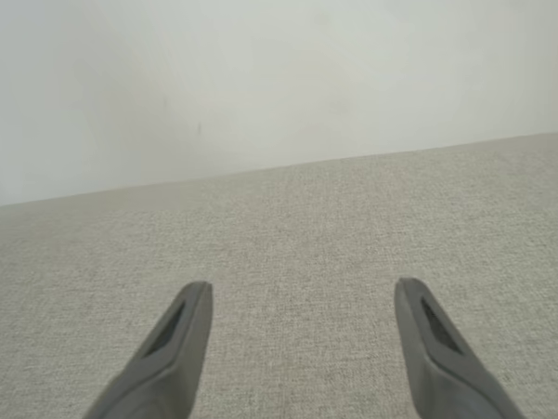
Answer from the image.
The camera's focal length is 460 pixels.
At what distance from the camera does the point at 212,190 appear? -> The camera is 38.2 cm from the point at 212,190.
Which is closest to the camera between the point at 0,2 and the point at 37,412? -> The point at 37,412 is closer to the camera.
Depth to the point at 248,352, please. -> About 19.9 cm.
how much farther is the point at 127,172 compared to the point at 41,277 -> I'd say 32.9 cm.
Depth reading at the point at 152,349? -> 8.9 cm.
